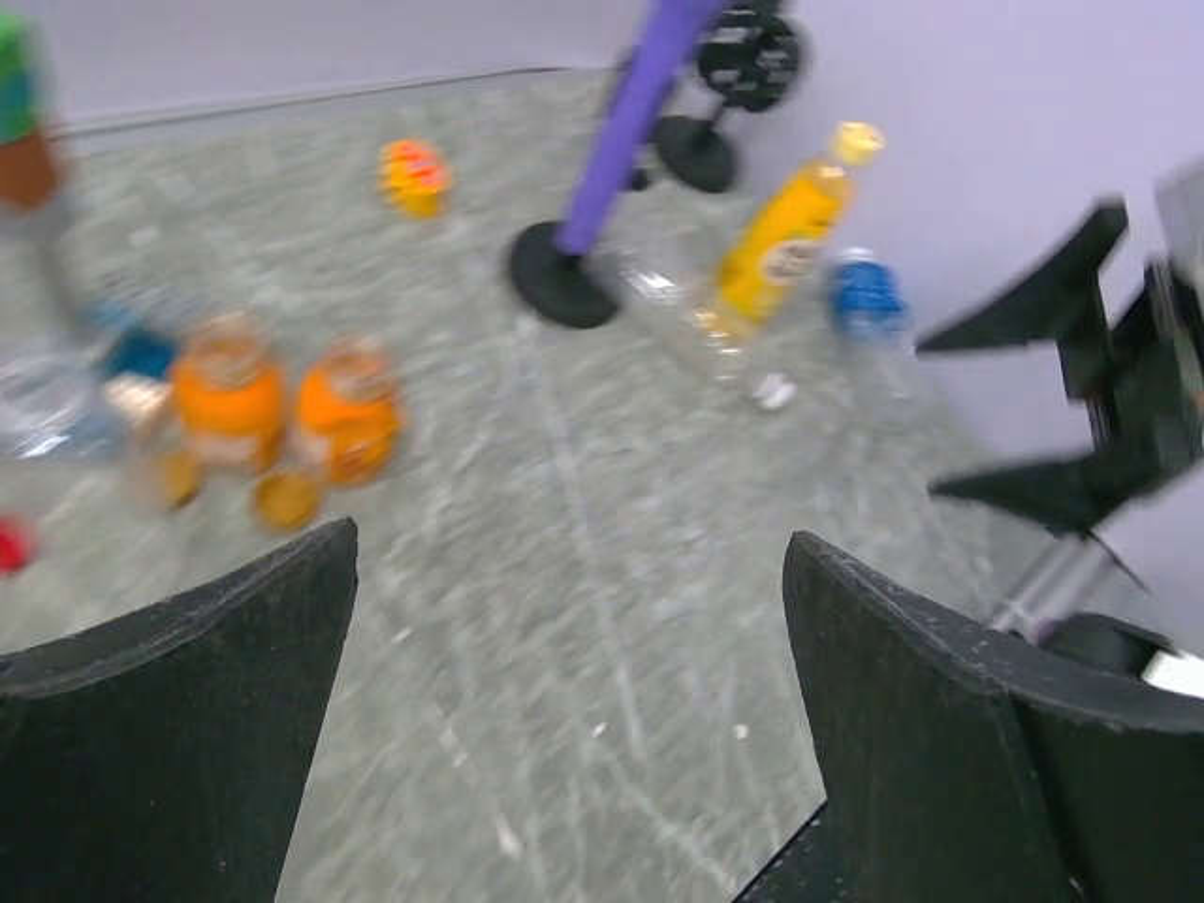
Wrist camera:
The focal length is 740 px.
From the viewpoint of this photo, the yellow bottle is 605 mm away.
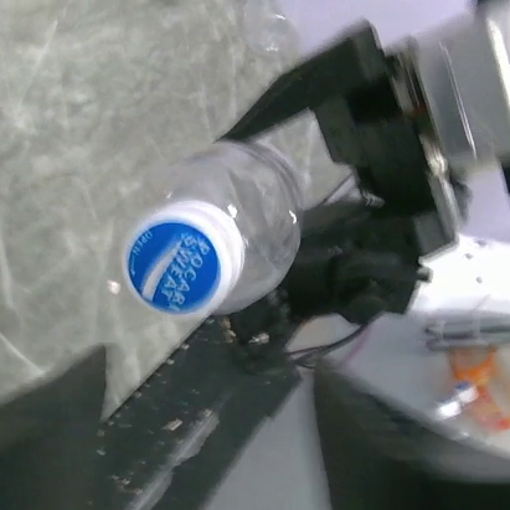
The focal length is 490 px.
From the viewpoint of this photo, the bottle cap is 122 mm away.
